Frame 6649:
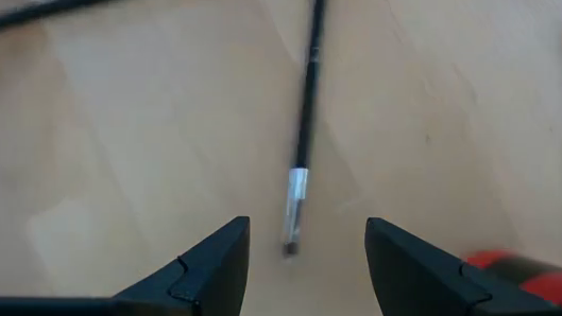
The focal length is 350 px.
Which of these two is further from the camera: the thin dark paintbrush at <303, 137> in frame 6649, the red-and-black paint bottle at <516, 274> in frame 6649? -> The thin dark paintbrush
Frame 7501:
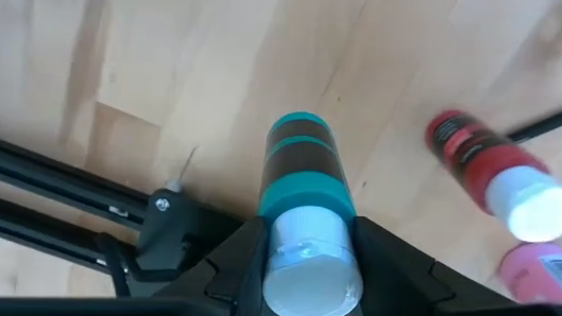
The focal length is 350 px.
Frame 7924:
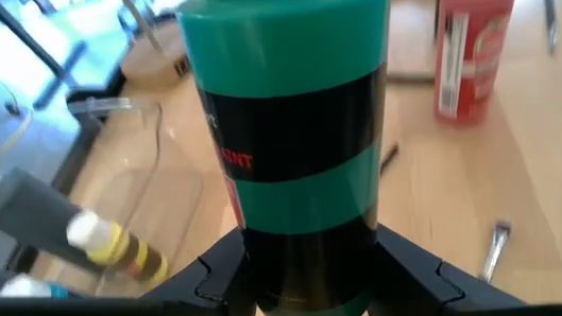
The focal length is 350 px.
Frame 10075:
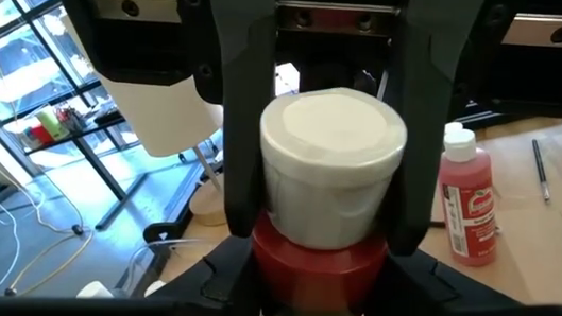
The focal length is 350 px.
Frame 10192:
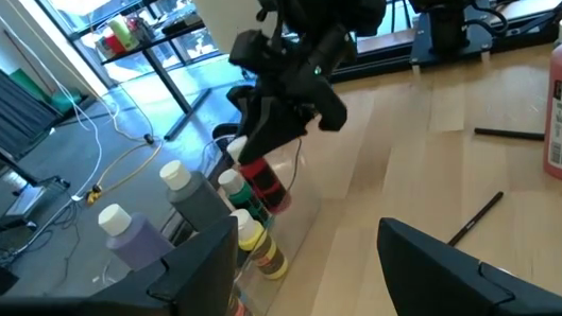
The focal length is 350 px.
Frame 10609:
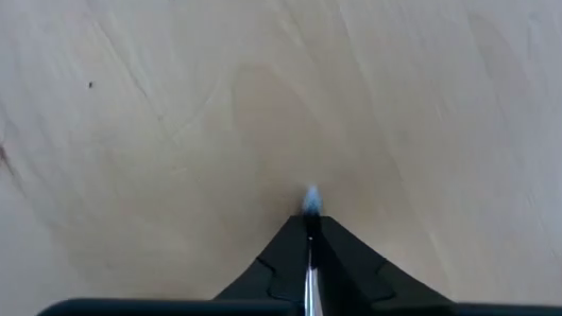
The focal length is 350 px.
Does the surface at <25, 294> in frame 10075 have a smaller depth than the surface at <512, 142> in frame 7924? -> Nope
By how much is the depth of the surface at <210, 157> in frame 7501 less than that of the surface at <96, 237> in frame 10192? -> 196.3 centimeters
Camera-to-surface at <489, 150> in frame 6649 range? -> 13.9 centimeters
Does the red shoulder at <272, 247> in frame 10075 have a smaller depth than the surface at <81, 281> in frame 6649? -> Yep
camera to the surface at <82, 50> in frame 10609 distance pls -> 7.9 centimeters
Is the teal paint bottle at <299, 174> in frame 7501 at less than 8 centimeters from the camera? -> Nope
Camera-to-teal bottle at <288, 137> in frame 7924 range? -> 5.9 centimeters
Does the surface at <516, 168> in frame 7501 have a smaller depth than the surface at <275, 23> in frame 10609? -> Nope
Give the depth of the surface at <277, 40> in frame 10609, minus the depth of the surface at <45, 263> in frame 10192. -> -213.7 centimeters
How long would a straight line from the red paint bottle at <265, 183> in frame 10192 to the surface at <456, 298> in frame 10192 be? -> 33.5 centimeters
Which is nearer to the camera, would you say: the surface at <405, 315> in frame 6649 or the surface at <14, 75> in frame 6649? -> The surface at <405, 315> in frame 6649
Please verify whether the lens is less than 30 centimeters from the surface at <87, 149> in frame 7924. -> Nope
